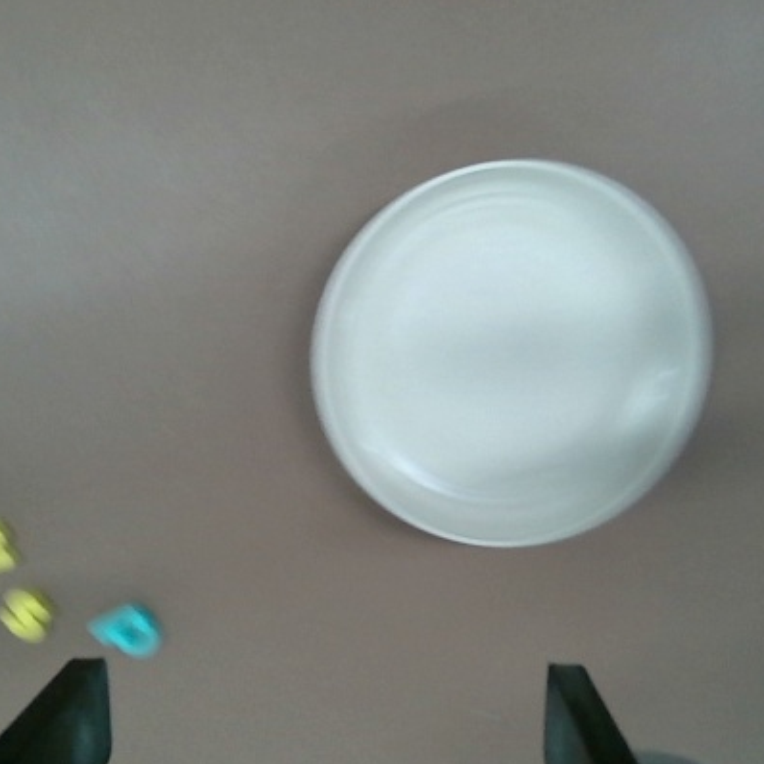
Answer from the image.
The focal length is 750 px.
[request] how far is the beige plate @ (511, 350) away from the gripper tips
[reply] 10.3 inches.
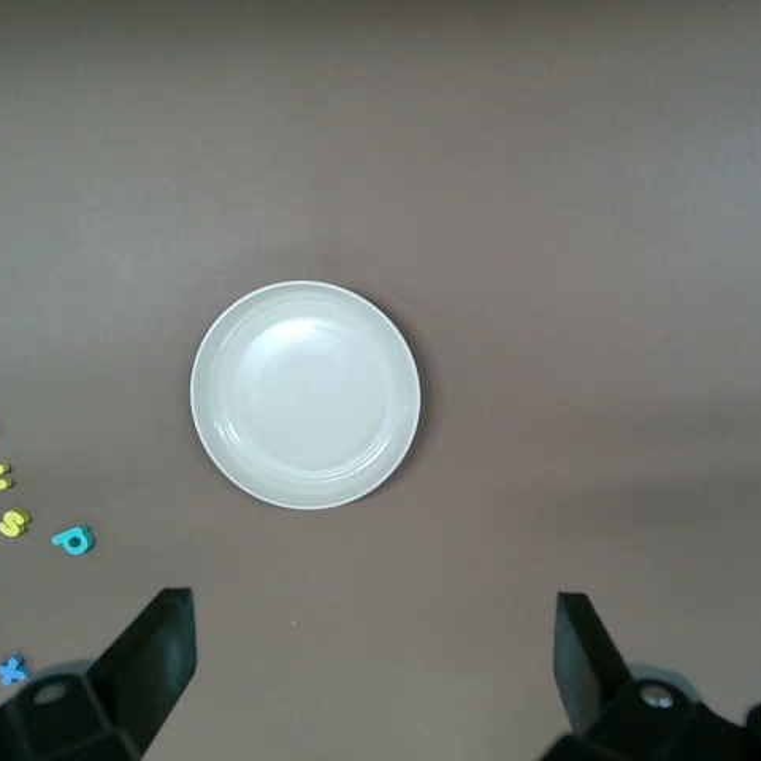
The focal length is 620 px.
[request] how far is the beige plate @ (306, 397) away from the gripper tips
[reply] 15.6 inches.
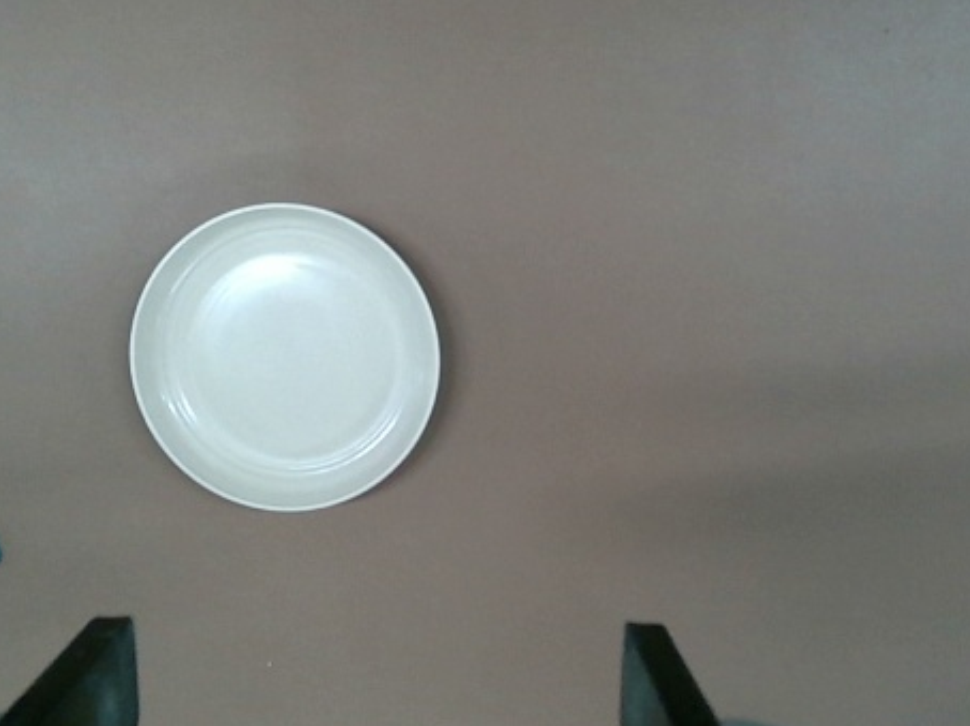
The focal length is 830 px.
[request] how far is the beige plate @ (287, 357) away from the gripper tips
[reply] 15.6 inches.
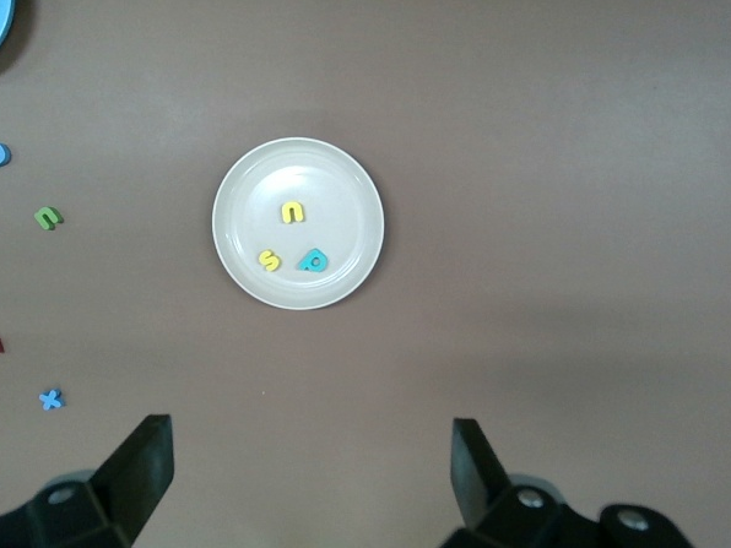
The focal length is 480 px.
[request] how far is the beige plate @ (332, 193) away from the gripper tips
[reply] 16.3 inches.
